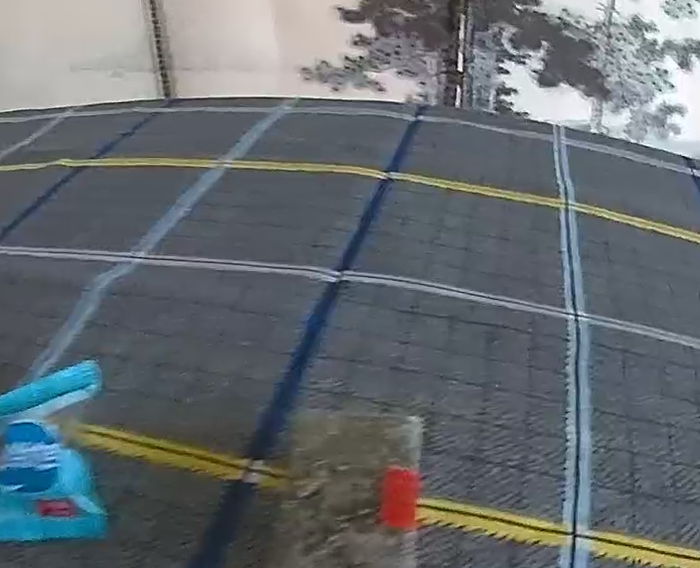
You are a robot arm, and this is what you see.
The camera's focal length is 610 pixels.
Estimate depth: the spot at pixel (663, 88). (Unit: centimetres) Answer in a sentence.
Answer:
In this image, the depth of the spot at pixel (663, 88) is roughly 83.0cm.
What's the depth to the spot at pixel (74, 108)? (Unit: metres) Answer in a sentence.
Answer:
The depth of the spot at pixel (74, 108) is 0.517m.
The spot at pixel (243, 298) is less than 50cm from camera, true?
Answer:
yes
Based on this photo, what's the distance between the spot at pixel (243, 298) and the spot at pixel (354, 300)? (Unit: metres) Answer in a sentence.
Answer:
The direct distance between the spot at pixel (243, 298) and the spot at pixel (354, 300) works out to 0.047m.
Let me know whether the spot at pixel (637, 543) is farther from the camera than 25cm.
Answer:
no
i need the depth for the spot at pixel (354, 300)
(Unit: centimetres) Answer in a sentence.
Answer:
The spot at pixel (354, 300) lies at roughly 25.6cm from the camera.
